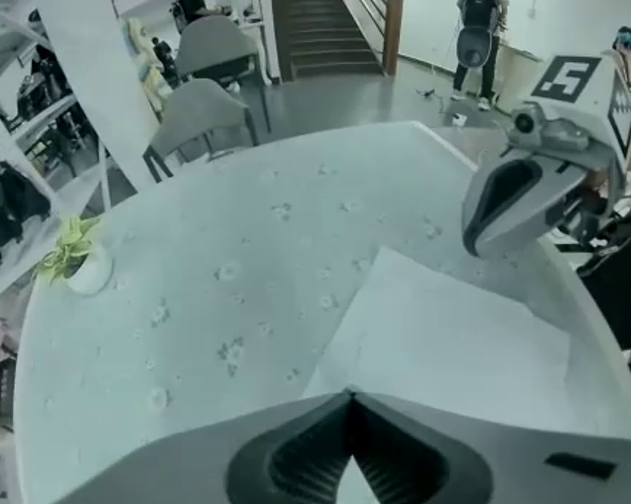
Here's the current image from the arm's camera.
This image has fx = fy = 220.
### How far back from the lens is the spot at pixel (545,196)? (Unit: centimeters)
10.2 centimeters.

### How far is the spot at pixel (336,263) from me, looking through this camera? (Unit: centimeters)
20.0 centimeters.

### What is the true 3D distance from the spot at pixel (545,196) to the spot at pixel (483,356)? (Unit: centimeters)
13.2 centimeters.

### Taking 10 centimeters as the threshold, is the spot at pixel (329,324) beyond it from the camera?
Yes.

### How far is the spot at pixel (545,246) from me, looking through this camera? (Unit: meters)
0.182 meters.

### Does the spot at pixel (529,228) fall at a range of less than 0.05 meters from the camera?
No.

